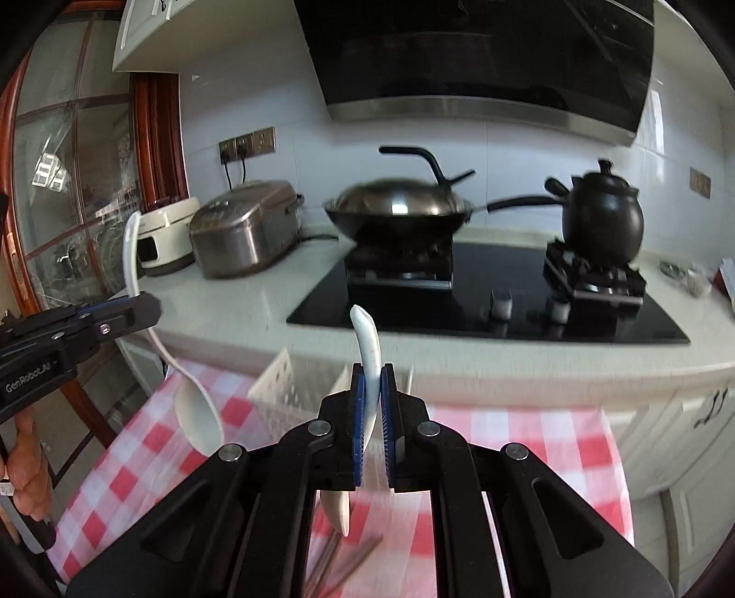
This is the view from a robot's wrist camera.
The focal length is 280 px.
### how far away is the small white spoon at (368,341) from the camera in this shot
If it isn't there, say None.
Roughly 11.6 centimeters.

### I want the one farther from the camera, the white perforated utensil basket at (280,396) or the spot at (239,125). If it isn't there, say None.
The spot at (239,125).

